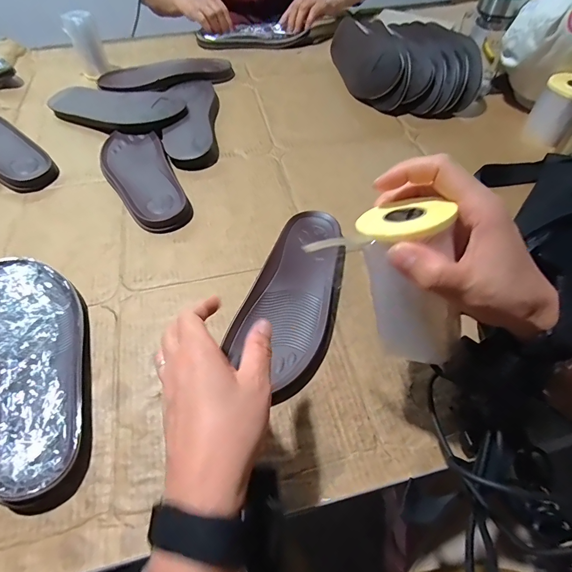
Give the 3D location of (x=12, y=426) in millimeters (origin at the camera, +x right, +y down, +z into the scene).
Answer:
(-238, 122, 316)

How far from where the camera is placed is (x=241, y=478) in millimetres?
203

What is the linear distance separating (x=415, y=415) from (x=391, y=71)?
568 millimetres

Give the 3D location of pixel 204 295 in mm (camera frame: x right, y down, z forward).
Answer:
(-95, 11, 425)

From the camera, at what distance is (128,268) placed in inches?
17.67

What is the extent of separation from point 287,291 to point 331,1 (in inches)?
30.57

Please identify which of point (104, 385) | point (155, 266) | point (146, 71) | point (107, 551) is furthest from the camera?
point (146, 71)

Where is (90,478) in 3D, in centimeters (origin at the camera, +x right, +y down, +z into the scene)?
(-17.1, 16.9, 31.8)

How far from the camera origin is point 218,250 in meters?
0.46

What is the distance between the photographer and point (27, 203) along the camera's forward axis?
0.53m

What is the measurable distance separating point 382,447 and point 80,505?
0.877 ft

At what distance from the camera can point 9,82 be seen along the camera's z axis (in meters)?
0.70

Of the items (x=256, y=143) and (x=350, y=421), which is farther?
(x=256, y=143)

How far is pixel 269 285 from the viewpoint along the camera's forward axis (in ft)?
1.35

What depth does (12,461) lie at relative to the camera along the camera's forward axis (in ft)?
0.98

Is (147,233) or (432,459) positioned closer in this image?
(432,459)

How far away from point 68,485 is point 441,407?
347 mm

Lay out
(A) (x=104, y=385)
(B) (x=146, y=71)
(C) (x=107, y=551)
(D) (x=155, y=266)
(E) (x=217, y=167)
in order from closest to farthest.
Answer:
(C) (x=107, y=551) < (A) (x=104, y=385) < (D) (x=155, y=266) < (E) (x=217, y=167) < (B) (x=146, y=71)

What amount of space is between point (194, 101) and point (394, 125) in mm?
356

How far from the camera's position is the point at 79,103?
64.6 centimetres

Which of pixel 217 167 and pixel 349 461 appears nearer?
pixel 349 461

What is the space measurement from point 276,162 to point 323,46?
16.81 inches

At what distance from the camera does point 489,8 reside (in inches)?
24.05
